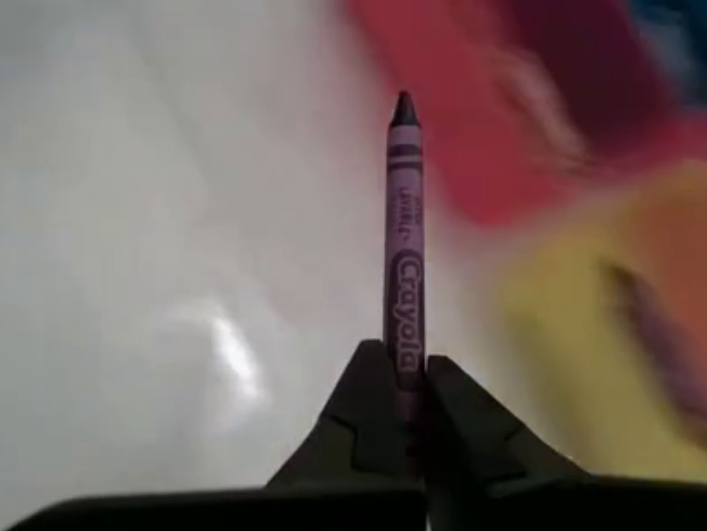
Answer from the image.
> Depth to the spot at (229, 368), please. Round it.
0.24 m
> What is the distance between the camera and the spot at (369, 332)? Round it.
0.28 m
> Say which is more distant from the camera: the spot at (553, 98) or the spot at (434, 196).
The spot at (553, 98)
> what depth is the spot at (380, 250) at
Round it.
0.30 m
> Of the spot at (531, 448) and the spot at (44, 467), which lies nearer to the camera?
The spot at (531, 448)
